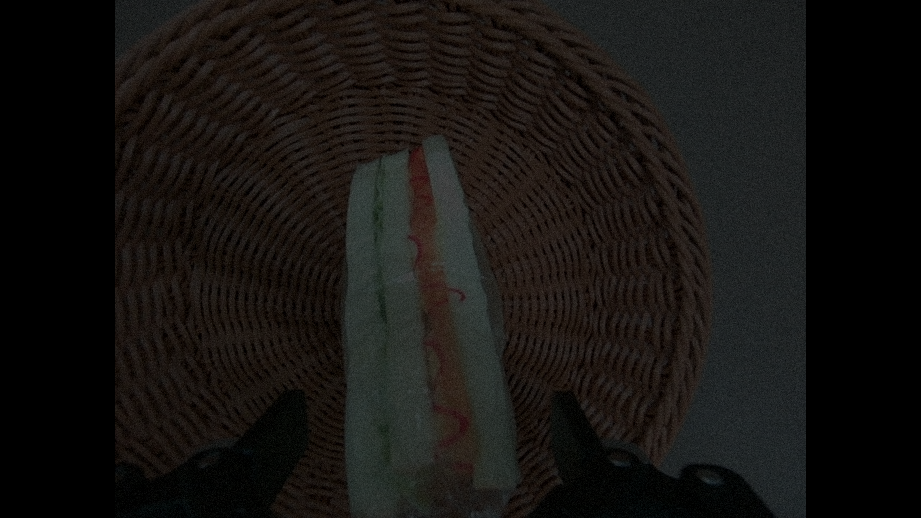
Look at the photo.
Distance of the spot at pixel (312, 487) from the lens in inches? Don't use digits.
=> nine inches
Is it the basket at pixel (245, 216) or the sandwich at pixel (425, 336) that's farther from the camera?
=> the basket
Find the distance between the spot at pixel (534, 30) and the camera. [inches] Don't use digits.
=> seven inches
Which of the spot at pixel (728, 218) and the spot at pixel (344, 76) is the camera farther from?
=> the spot at pixel (728, 218)
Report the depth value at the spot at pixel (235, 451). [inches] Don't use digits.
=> four inches
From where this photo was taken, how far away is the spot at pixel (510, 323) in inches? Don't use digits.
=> nine inches
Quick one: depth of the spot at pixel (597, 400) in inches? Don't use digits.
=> nine inches
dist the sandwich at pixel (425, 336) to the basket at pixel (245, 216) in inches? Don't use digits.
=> five inches
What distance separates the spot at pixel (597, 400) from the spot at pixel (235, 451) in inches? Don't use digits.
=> seven inches
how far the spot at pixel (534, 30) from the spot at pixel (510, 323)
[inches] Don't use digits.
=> six inches
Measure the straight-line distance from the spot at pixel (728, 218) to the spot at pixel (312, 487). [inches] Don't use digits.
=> eleven inches
